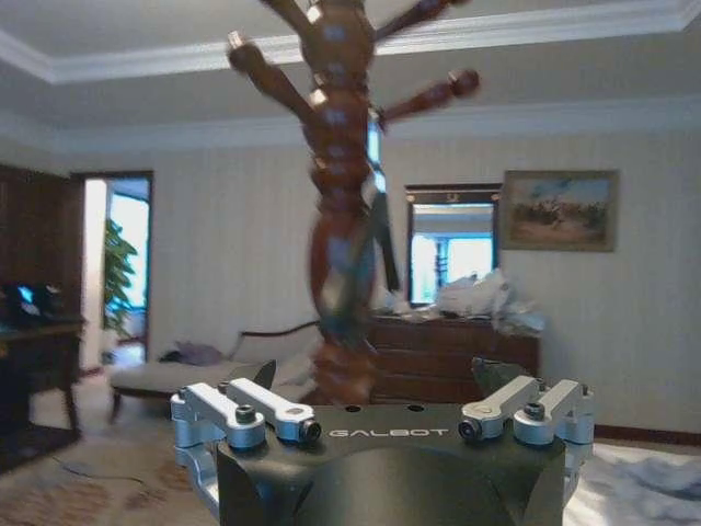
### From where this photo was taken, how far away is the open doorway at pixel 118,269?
5128mm.

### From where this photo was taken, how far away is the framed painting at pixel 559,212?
3307mm.

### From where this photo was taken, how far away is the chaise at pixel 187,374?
3215mm.

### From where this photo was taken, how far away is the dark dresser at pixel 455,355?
2950mm.

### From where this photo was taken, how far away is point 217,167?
3895mm.

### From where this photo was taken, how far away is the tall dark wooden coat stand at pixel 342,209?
482mm.

